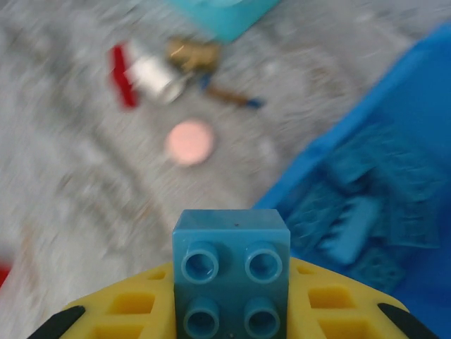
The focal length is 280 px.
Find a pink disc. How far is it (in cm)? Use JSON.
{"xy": [190, 140], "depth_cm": 29.0}
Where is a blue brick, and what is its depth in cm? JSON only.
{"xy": [232, 253], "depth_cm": 7.1}
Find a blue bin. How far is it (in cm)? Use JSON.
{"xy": [411, 99], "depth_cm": 27.2}
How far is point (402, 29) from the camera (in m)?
0.37
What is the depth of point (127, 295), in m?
0.07
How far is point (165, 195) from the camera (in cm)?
29.1
